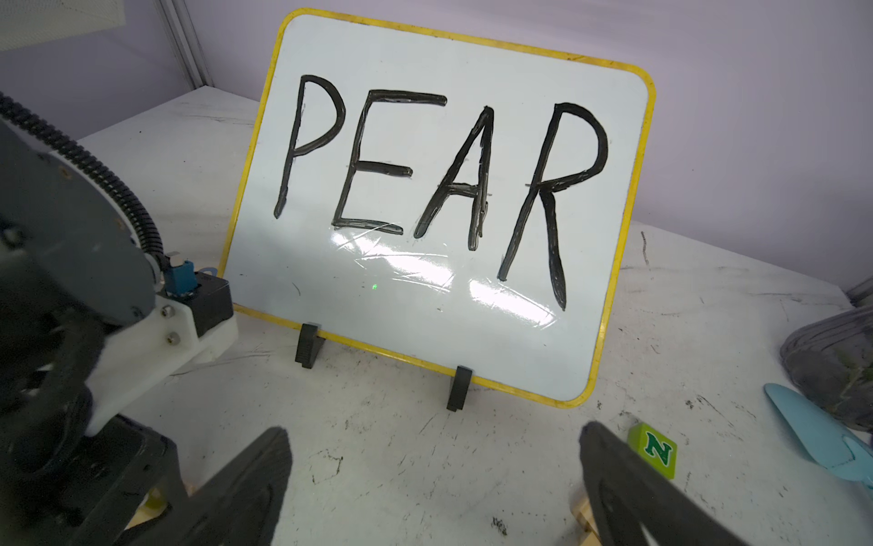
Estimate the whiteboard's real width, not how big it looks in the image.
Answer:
13.8 inches
